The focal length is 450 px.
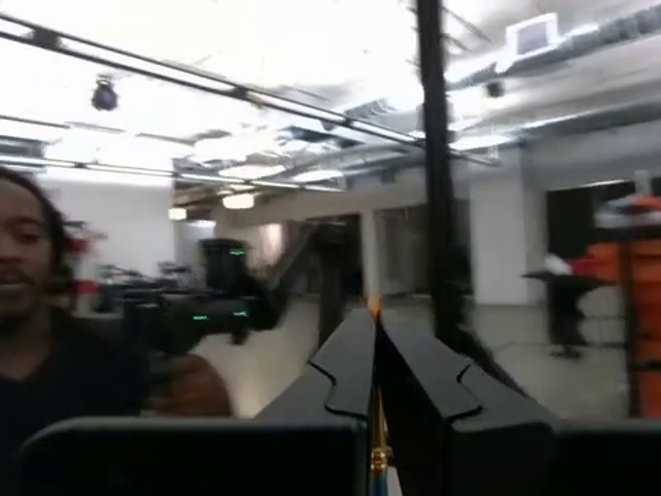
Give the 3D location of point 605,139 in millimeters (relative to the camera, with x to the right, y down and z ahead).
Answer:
(2574, -1012, 4131)

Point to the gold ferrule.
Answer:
[376,455]

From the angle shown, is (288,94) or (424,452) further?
(288,94)

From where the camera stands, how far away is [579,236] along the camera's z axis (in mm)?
3357

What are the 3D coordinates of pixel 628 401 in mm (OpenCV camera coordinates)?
(1409, 725, 2072)

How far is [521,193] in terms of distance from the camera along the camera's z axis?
4607 millimetres

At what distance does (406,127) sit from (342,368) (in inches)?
177.02

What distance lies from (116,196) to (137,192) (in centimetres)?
19.9

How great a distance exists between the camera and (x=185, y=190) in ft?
15.39

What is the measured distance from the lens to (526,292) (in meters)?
4.60

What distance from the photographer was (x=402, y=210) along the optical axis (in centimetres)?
459.0

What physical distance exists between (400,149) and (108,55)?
9.000 ft

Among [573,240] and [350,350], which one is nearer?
[350,350]

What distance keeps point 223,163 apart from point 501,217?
3024 millimetres

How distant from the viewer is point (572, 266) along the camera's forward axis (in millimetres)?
3231

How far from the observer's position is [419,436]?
7.0cm

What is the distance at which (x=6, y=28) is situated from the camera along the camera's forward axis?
2.64 metres

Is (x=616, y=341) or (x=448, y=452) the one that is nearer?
(x=448, y=452)
